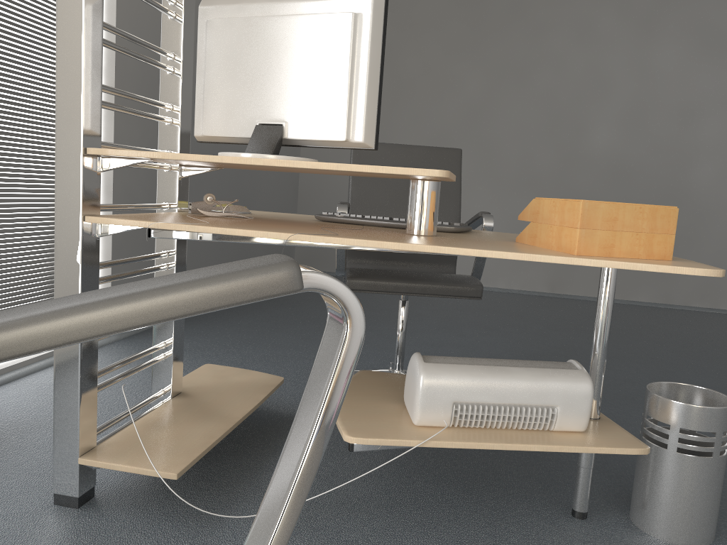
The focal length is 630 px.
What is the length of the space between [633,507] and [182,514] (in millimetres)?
1190

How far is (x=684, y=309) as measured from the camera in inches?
217

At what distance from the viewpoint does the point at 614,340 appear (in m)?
4.02

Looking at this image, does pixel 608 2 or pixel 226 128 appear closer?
pixel 226 128

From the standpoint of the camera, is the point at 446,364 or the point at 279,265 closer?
the point at 279,265

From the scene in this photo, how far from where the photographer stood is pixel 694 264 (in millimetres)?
1310

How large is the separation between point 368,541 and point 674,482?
0.79 meters

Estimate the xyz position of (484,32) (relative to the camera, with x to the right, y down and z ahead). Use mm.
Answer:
(1075, -2133, 5589)

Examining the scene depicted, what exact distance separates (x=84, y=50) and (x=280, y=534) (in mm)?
1338

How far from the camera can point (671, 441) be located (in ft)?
5.20

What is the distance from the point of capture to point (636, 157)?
5472mm

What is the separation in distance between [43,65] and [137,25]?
0.67m

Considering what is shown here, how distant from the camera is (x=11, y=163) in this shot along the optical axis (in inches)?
98.1

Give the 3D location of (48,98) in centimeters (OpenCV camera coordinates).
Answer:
(-133, -74, 267)

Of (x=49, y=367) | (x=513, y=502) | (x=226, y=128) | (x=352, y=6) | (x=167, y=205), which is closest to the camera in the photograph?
(x=352, y=6)

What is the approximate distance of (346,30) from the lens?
145cm

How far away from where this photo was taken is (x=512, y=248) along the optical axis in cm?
138

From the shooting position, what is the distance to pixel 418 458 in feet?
6.61

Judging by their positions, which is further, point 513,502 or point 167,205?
point 167,205

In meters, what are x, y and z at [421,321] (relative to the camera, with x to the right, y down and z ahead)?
(0.39, 0.32, 4.20)

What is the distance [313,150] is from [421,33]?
1.44m

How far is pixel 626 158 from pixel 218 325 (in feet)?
12.6

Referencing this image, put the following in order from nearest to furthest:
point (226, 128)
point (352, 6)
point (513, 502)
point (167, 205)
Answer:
point (352, 6)
point (226, 128)
point (513, 502)
point (167, 205)
